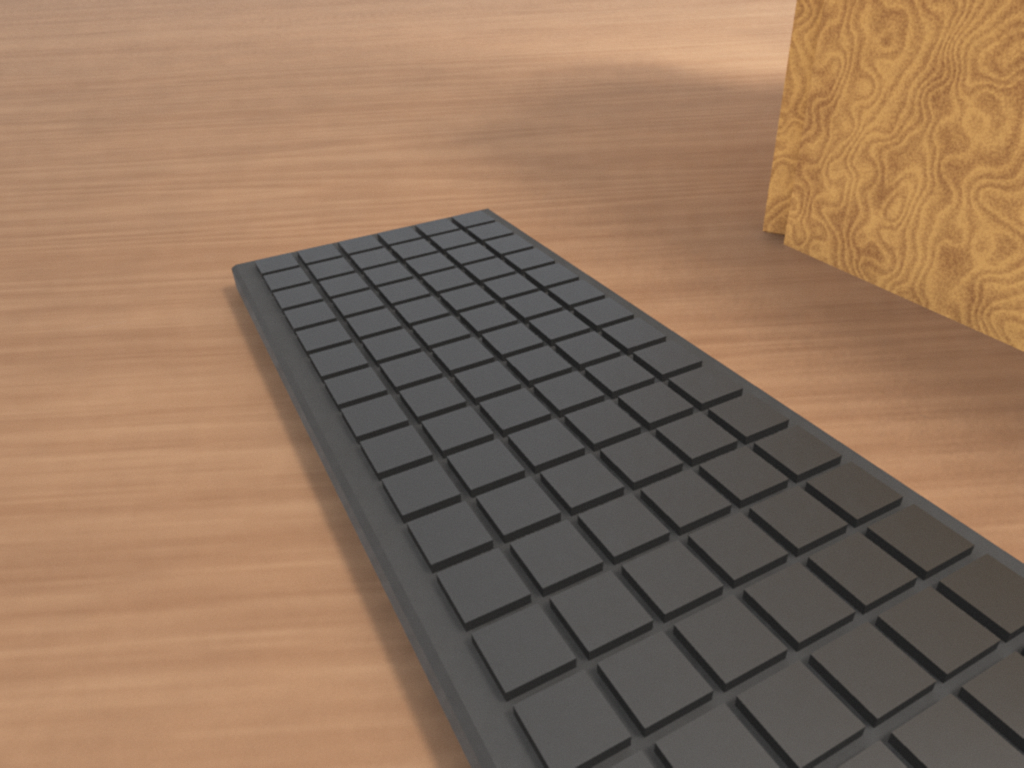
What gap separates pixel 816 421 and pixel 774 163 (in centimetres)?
16.0

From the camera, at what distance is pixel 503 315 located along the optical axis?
27.3 cm

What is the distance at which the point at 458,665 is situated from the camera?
0.499ft

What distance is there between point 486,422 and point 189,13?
4.646ft

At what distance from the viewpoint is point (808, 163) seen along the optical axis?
0.33 meters

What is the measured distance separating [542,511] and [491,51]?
785 millimetres

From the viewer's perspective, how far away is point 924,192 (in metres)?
0.28

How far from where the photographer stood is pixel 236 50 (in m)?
0.94

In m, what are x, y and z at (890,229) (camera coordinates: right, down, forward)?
(0.155, -0.063, 0.303)

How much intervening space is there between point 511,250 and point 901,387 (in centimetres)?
16.2

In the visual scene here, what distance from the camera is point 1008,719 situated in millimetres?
134

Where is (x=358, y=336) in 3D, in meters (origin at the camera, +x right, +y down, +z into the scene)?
(-0.055, -0.017, 0.266)

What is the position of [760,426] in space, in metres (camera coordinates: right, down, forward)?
(0.071, 0.012, 0.210)

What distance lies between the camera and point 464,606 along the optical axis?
16.1 cm

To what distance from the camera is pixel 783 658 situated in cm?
15.0

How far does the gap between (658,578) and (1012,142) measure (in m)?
0.20

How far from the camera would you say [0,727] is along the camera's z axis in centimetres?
16.1

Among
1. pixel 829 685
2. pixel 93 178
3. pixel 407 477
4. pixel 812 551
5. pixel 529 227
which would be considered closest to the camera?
pixel 829 685

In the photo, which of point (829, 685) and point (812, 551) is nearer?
point (829, 685)

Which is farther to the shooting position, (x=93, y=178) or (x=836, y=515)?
(x=93, y=178)

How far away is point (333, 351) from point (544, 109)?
42.0 centimetres

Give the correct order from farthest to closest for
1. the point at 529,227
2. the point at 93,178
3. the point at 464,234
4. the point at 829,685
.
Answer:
the point at 93,178 > the point at 529,227 > the point at 464,234 > the point at 829,685

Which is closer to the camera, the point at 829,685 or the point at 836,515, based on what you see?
the point at 829,685
